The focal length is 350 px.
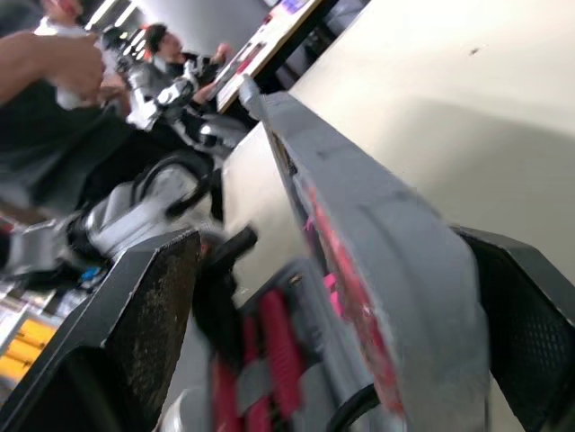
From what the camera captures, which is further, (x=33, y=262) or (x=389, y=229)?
(x=33, y=262)

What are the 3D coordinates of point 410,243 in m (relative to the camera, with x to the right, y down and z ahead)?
(0.022, 0.005, 0.063)

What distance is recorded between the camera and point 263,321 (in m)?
0.262

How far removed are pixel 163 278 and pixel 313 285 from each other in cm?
18.4

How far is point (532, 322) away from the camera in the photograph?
0.060 meters

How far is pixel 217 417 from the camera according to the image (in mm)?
232

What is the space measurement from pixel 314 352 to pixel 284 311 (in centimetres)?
4.8

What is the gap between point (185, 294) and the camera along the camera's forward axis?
0.086 meters

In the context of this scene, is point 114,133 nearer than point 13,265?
No

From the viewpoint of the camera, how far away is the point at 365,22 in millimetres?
561

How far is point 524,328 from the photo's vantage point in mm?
62

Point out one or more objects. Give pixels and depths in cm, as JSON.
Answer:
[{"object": "lid", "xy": [377, 243], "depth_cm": 6.3}]

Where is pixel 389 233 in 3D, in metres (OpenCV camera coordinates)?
(0.018, 0.003, 0.064)

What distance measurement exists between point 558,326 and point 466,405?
0.80 inches

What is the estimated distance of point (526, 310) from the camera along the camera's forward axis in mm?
61

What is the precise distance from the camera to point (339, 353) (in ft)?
0.641

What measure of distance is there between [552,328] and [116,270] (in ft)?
0.251

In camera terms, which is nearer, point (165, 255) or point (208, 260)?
point (165, 255)
